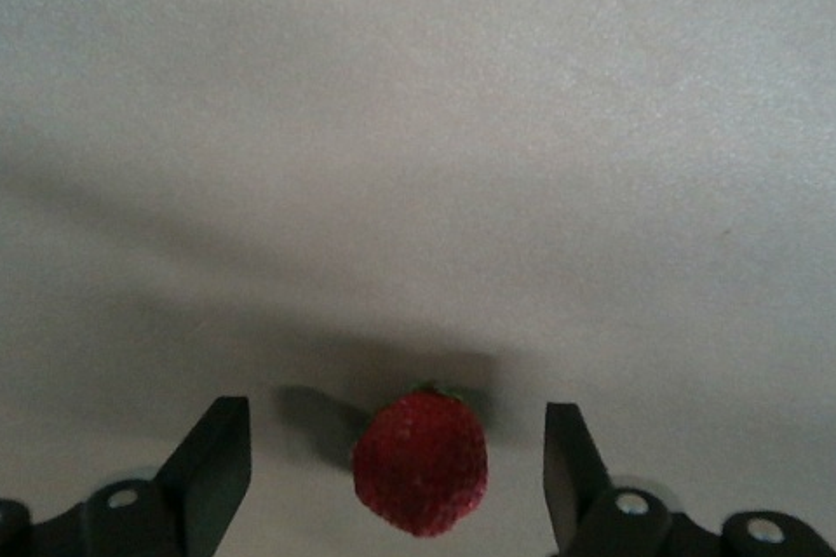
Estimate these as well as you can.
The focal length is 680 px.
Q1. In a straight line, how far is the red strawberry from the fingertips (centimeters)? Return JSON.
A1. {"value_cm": 2.1}

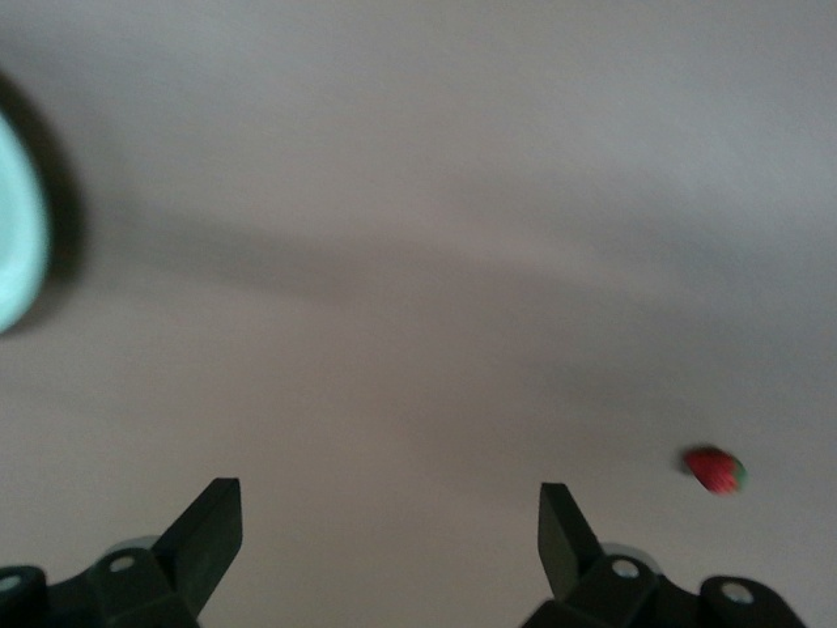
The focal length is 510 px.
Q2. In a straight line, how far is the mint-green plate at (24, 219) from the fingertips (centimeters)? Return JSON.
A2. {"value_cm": 29.3}

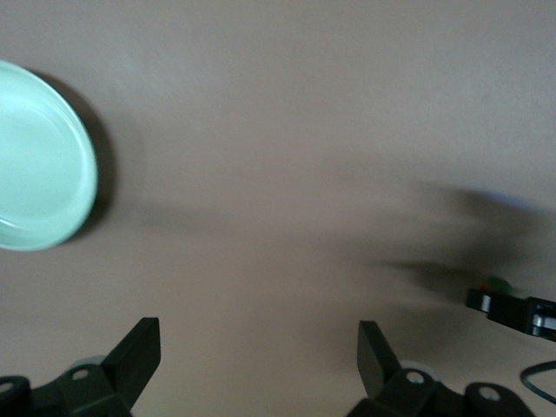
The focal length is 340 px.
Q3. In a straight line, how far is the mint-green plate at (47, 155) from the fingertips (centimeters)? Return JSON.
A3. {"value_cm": 34.7}

